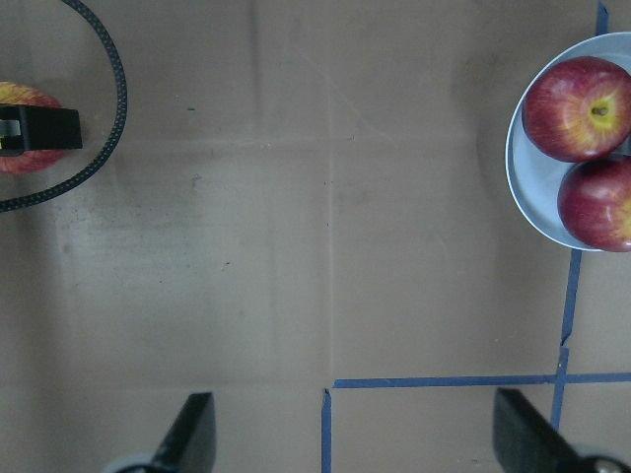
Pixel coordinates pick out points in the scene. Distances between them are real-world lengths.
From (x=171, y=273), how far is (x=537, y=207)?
13.49 inches

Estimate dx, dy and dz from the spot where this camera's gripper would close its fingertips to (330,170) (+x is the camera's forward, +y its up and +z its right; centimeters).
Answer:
(25.0, 11.6, -0.2)

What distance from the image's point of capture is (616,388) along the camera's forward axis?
0.463 metres

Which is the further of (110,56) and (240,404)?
(240,404)

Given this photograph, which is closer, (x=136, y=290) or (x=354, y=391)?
(x=136, y=290)

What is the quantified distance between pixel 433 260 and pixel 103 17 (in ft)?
1.173

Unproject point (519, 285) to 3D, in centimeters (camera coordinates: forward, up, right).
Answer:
(43.6, -5.0, 18.9)

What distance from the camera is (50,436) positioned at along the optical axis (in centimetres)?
46.7

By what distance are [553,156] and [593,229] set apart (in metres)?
0.068

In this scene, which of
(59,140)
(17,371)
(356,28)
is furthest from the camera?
(17,371)

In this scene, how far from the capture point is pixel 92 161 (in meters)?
0.404

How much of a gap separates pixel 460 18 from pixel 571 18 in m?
0.094

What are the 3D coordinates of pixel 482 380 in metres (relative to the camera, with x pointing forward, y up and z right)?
(0.458, -0.149, 0.162)

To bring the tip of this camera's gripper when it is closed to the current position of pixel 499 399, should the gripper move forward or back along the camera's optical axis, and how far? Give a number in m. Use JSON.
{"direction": "back", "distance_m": 0.019}

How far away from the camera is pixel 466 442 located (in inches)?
18.68

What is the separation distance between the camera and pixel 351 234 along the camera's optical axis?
1.388 feet

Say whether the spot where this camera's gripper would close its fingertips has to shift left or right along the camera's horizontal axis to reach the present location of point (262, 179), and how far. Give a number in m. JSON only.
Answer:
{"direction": "left", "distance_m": 0.064}

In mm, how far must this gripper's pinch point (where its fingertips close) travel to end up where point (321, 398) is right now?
320

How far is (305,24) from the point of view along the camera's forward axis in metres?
0.382

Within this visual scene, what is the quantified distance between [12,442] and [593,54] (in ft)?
2.186

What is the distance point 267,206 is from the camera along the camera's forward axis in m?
0.416

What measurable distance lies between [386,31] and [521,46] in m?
0.116

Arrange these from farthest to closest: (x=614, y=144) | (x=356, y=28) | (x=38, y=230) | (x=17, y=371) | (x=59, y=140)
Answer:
1. (x=17, y=371)
2. (x=38, y=230)
3. (x=356, y=28)
4. (x=614, y=144)
5. (x=59, y=140)

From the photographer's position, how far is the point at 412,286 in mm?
435

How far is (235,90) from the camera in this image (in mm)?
393

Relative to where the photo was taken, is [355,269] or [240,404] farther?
[240,404]

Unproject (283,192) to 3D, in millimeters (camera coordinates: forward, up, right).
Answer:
(414, 37, -35)
